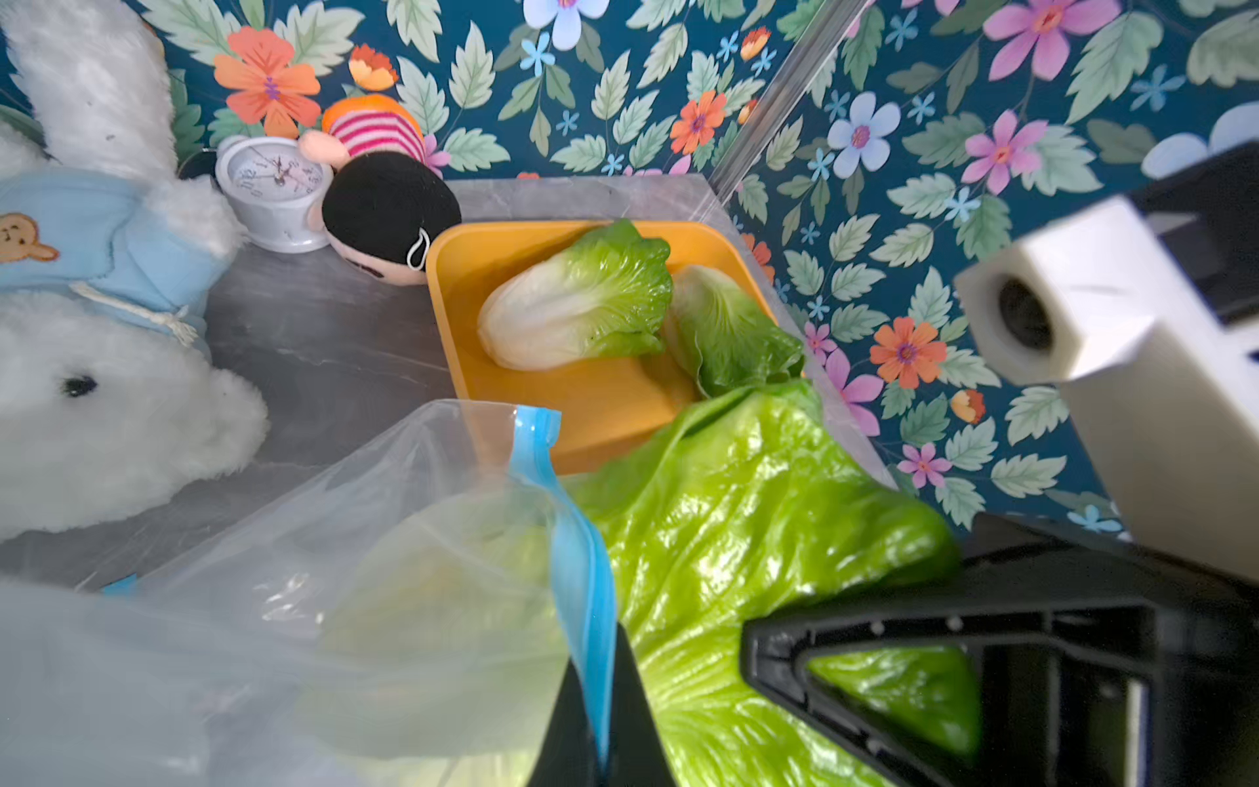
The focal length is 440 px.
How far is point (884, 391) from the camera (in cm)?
61.5
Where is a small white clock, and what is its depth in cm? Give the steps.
Pixel: (273, 181)
Opposite edges: (269, 249), (275, 138)
Span in pixels = √((275 - 269)² + (249 - 138)²) = 111 px
True span ≈ 8.8 cm
Depth = focal length × true span / span in pixels = 440 × 8.8 / 111 = 34.9 cm
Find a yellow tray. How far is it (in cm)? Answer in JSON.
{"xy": [618, 397], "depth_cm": 45.0}
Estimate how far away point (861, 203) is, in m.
0.583
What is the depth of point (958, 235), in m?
0.506
